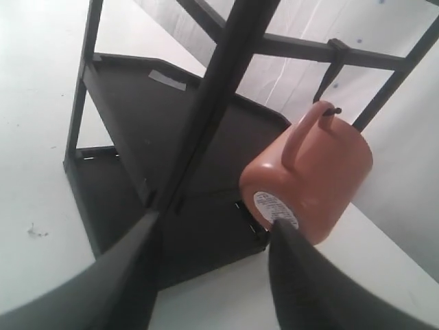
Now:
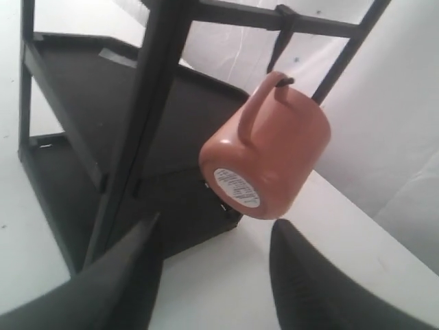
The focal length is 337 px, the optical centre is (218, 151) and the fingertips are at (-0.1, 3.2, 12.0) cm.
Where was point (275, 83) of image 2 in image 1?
[321, 112]
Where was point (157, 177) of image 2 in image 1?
[200, 196]
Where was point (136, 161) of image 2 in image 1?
[184, 179]
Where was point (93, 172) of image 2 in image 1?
[141, 188]
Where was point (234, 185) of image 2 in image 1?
[273, 209]
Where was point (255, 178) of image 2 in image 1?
[295, 203]
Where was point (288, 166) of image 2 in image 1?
[329, 193]
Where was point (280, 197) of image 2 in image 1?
[318, 223]
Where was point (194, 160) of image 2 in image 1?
[233, 181]
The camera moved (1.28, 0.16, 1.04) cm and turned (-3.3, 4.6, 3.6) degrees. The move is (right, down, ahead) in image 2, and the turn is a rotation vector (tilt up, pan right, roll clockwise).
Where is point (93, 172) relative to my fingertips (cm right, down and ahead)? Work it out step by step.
In image 1: (141, 188)
Lens distortion: small
With the camera's turn undone = (141, 188) rotated by (3.3, -4.6, -3.6) degrees = (114, 175)
Parallax in x = 114 - 93 = 21 px
Pixels from centre = 114 - 218 = -104 px
Depth = (focal length × move right - pixels from centre × move ahead) / parallax = (337 × 1.28 - (-104) × 1.04) / 21 = (431.36 - (-108.16)) / 21 = 539.52 / 21 = 25.7 cm
Right of the camera = (x - centre x) × depth / focal length = (93 - 218) × 25.7 / 337 = -9.5 cm
Down from the camera = (y - centre y) × depth / focal length = (172 - 151) × 25.7 / 337 = 1.6 cm
From the fingertips = (right, down, depth) - fingertips = (-9.5, 1.6, 25.7) - (-0.1, 3.2, 12.0) = (-9.4, -1.6, 13.7) cm
Between the fingers? no
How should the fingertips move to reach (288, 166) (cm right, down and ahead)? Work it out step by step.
In image 1: (329, 193)
Lens distortion: small
With the camera's turn undone = (329, 193) rotated by (3.3, -4.6, -3.6) degrees = (301, 167)
Parallax in x = 301 - 288 = 13 px
Pixels from centre = 301 - 218 = 83 px
Depth = (focal length × move right - pixels from centre × move ahead) / parallax = (337 × 1.28 - 83 × 1.04) / 13 = (431.36 - 86.32) / 13 = 345.04 / 13 = 26.5 cm
Right of the camera = (x - centre x) × depth / focal length = (288 - 218) × 26.5 / 337 = 5.5 cm
Down from the camera = (y - centre y) × depth / focal length = (166 - 151) × 26.5 / 337 = 1.2 cm
From the fingertips = (right, down, depth) - fingertips = (5.5, 1.2, 26.5) - (-0.1, 3.2, 12.0) = (5.6, -2.0, 14.5) cm
Between the fingers? no
